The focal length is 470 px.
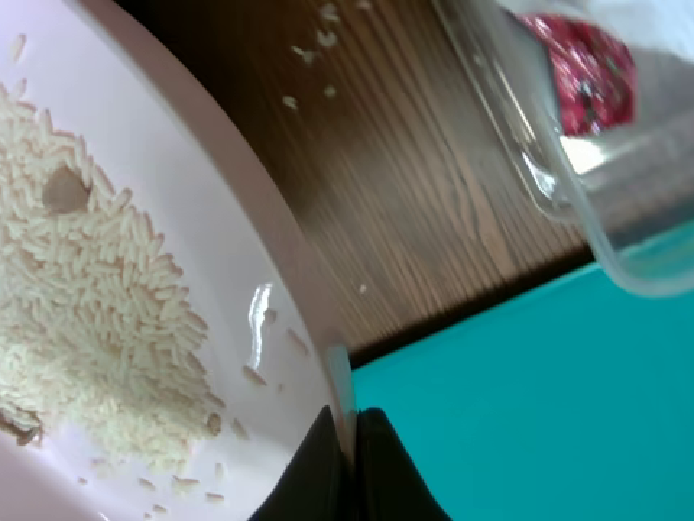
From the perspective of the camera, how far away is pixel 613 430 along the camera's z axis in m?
0.318

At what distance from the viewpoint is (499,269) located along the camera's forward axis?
274 millimetres

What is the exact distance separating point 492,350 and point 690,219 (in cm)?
13.0

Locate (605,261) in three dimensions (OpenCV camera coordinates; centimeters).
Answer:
(8.6, 0.0, 15.5)

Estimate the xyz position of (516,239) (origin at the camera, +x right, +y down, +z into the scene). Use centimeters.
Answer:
(9.6, -1.2, 26.5)

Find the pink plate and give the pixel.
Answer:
(268, 348)

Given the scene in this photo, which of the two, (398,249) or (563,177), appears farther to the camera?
(398,249)

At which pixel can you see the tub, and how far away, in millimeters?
(641, 217), 244 millimeters

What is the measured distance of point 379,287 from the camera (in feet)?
0.943

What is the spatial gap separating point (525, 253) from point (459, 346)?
0.073 metres

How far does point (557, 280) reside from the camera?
272 millimetres

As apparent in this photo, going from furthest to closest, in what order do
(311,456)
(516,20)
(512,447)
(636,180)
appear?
(512,447) → (636,180) → (516,20) → (311,456)

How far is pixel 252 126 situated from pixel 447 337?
0.563ft

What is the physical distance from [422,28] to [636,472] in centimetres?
33.4

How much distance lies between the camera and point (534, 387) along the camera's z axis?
307mm

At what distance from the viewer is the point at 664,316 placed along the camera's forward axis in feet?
0.901

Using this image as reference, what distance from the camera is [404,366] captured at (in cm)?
30.9

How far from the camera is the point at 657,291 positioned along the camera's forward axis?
0.155m
